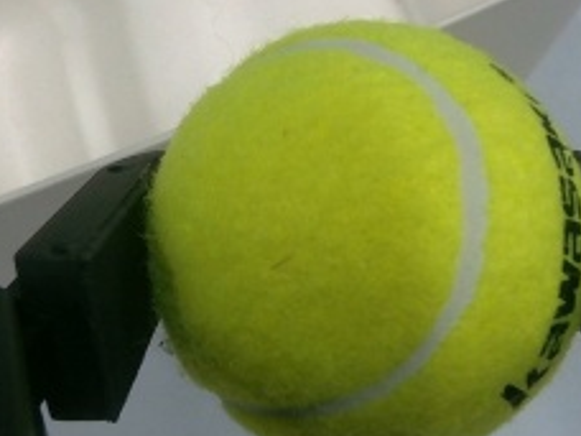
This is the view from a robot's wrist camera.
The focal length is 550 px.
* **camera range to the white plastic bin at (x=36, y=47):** 30.0cm
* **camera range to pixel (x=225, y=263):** 6.8cm
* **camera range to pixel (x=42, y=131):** 28.8cm
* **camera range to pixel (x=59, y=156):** 28.4cm
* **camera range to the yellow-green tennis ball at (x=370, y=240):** 6.2cm
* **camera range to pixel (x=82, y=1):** 30.2cm
